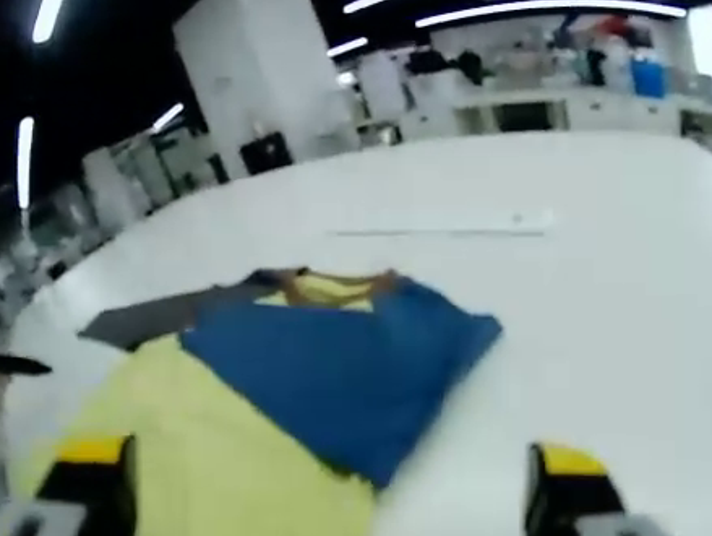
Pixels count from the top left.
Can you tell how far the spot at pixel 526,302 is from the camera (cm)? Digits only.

25.4

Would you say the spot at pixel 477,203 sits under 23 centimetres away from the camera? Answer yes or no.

No.

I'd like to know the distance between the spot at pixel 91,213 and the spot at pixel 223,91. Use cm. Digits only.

378.5

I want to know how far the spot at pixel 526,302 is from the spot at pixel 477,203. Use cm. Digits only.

23.5

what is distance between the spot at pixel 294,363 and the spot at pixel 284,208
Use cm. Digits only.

52.6

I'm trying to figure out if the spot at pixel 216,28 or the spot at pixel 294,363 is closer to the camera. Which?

spot at pixel 294,363

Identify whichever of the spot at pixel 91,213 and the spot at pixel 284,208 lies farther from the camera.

spot at pixel 91,213

